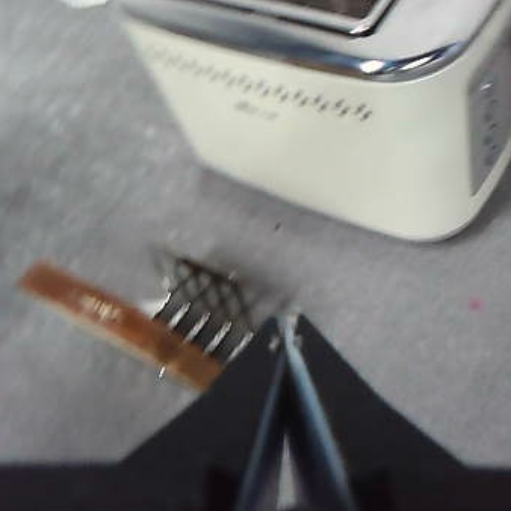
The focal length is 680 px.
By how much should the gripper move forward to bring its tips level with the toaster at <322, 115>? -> Something like 0.282 meters.
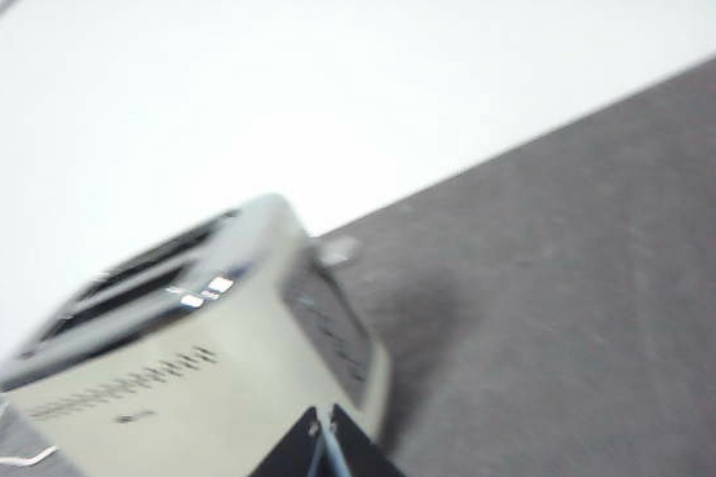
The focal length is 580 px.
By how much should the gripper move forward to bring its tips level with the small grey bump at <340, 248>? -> Something like 0.286 meters.
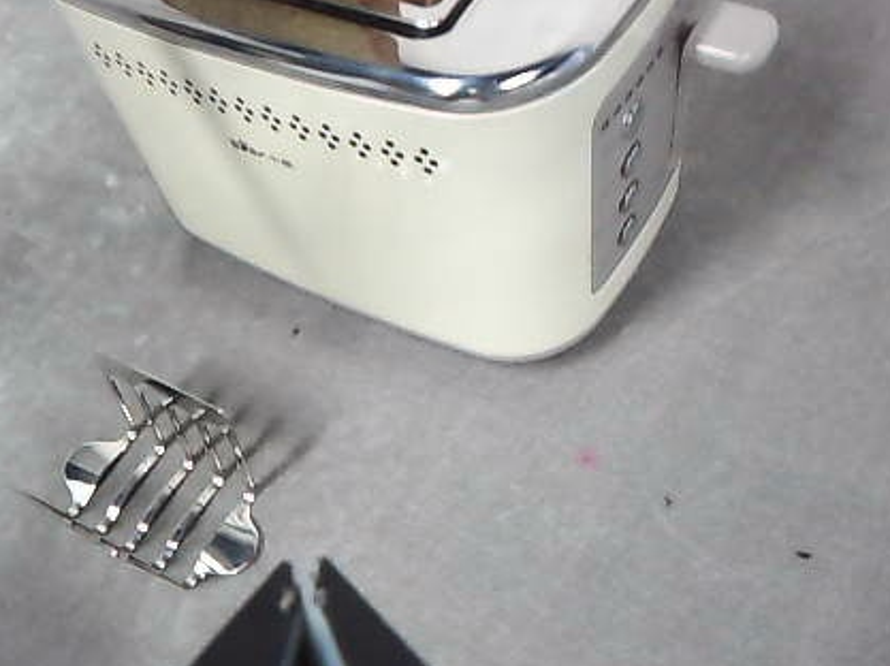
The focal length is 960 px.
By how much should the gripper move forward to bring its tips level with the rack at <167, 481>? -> Something like 0.320 meters.
